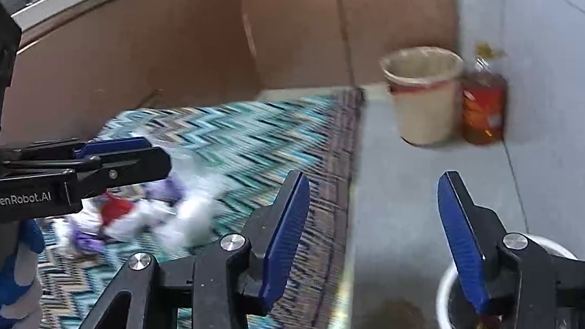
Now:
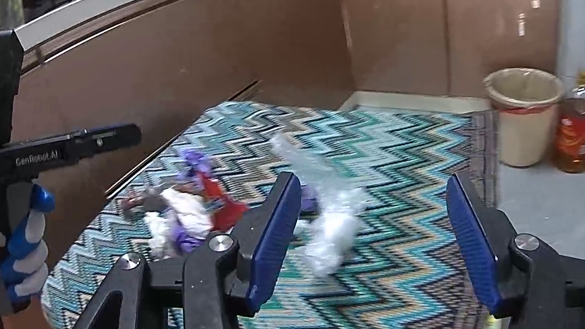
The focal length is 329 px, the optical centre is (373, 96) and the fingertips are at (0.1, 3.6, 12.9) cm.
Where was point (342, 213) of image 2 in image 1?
[200, 197]
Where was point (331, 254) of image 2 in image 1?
[178, 232]
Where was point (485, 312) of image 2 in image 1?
[332, 287]
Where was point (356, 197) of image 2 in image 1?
[216, 182]
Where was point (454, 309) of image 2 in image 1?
[297, 283]
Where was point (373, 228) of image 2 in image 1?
[232, 210]
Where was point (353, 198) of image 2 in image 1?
[213, 183]
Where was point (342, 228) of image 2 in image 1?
[195, 211]
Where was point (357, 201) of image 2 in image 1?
[217, 186]
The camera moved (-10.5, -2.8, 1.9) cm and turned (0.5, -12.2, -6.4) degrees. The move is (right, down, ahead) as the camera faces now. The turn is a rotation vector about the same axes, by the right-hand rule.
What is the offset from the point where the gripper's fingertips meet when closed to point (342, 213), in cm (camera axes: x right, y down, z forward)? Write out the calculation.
Same point in image 1: (200, 197)
Lens distortion: too large to triangulate
Depth: about 34.6 cm
Right of the camera: about -3.4 cm
Down from the camera: about 12.9 cm
From the fingertips = (right, down, depth) - fingertips = (-3.4, 12.9, 34.6) - (0.1, 3.6, 12.9) = (-3.5, 9.3, 21.7) cm
Between the fingers? no
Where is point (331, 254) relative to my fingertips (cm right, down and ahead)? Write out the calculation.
Same point in image 1: (178, 232)
Lens distortion: too large to triangulate
Depth: about 27.5 cm
Right of the camera: about -3.9 cm
Down from the camera: about 14.5 cm
From the fingertips = (right, down, depth) - fingertips = (-3.9, 14.5, 27.5) - (0.1, 3.6, 12.9) = (-4.0, 10.9, 14.6) cm
Between the fingers? no
